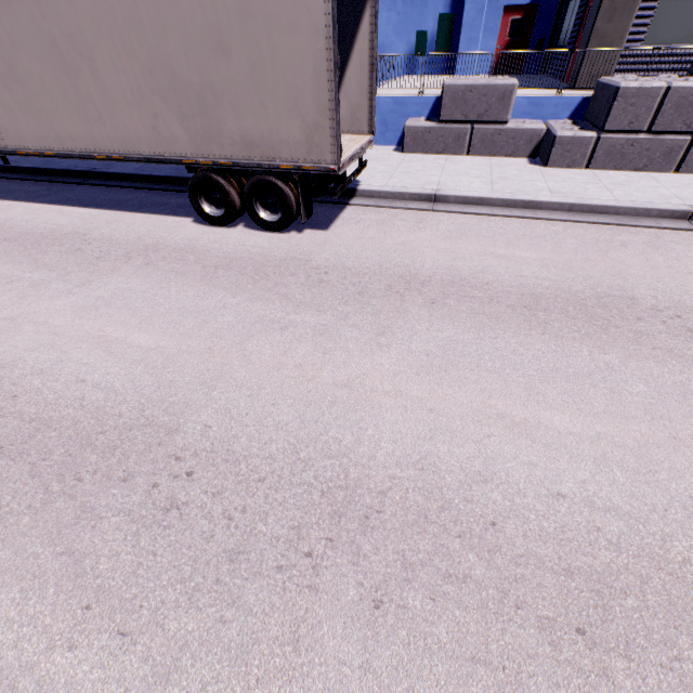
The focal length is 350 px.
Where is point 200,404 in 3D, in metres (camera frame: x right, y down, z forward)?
(-1.55, 0.62, 3.69)

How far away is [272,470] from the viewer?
309 cm

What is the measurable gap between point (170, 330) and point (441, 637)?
14.4ft

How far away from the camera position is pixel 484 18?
16125 mm

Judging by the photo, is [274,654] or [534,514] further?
[534,514]

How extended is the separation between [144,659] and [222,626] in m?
0.47

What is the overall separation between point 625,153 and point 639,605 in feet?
34.5

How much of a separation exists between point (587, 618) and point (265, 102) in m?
7.22

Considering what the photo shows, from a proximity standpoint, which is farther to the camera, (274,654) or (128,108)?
(128,108)

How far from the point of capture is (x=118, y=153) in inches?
272

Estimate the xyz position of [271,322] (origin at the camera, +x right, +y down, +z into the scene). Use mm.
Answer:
(-1038, -336, 4781)

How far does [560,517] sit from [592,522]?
234mm

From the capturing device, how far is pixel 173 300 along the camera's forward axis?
5262 mm

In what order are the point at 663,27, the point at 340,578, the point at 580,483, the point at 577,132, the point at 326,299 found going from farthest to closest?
the point at 663,27 > the point at 577,132 > the point at 326,299 > the point at 580,483 > the point at 340,578

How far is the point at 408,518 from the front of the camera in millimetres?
2752

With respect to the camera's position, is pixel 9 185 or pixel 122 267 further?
pixel 9 185

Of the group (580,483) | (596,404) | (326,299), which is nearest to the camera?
(580,483)

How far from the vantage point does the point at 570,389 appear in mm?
3734

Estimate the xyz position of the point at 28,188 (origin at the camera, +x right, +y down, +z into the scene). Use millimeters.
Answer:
(-9100, -4511, 9922)

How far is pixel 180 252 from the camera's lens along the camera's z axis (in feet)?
21.4

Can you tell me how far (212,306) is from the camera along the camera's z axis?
16.7 feet

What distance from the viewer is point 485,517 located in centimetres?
275

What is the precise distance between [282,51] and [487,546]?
668 centimetres
